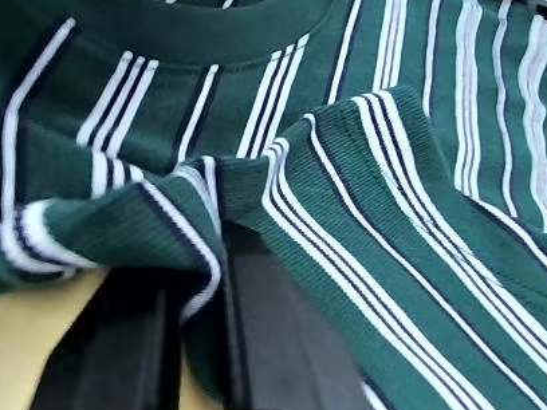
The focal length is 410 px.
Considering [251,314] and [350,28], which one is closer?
[251,314]

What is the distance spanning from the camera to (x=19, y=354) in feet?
0.290

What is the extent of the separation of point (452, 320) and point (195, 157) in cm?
9.3

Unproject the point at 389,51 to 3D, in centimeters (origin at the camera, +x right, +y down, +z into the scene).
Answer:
(4.8, -6.5, 17.9)

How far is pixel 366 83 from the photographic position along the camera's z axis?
0.164 m

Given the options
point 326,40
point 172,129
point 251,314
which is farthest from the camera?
point 326,40

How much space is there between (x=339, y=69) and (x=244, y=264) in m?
0.111

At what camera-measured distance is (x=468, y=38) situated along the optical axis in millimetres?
203

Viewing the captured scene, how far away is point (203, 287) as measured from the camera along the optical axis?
0.222 ft

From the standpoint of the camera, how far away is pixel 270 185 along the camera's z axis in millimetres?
118

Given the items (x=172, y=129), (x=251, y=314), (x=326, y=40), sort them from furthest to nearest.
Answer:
(x=326, y=40) > (x=172, y=129) > (x=251, y=314)

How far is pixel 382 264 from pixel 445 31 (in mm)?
128

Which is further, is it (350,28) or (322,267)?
(350,28)

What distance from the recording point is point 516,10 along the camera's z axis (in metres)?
0.228

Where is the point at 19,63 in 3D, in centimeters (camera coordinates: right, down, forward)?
(-6.6, -3.7, 9.6)

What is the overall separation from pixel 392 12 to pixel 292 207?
0.118 meters

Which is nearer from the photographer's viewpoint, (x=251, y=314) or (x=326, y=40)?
(x=251, y=314)

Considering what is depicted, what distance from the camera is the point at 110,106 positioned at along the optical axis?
105mm

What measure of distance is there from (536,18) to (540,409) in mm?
192

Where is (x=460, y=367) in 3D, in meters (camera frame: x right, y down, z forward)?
(0.054, 0.047, 0.132)

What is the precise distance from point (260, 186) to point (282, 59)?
5.2 cm

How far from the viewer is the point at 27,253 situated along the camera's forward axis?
66 millimetres

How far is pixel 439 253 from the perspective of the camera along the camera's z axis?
142mm
